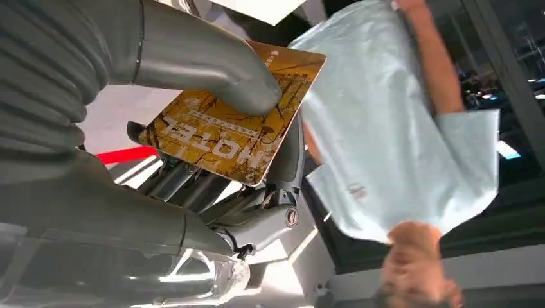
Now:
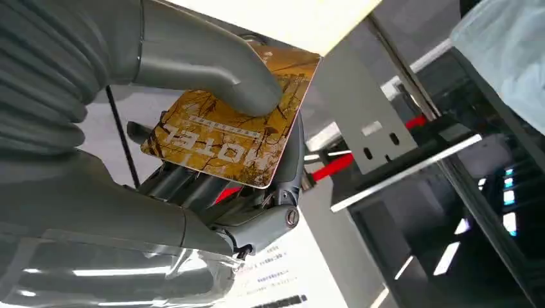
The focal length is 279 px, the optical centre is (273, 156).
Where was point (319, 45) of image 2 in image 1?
[271, 17]
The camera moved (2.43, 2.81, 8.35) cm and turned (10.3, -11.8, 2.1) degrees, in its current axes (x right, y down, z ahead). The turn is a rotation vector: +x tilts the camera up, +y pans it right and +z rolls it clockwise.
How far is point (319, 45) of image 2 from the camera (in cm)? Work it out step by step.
Match in image 1: (271, 17)
Lens distortion: small
Without the rotation = (271, 17) rotated by (-10.3, 11.8, -2.1) degrees = (323, 72)
Shift in y = 72 − 45 = 27 px
Pixels from centre = 72 − 156 = -84 px
Depth = (focal length × move down − pixels from centre × move ahead) / shift = (279 × 2.81 − (-84) × 8.35) / 27 = (783.99 − (-701.4)) / 27 = 1485.39 / 27 = 55.0 cm
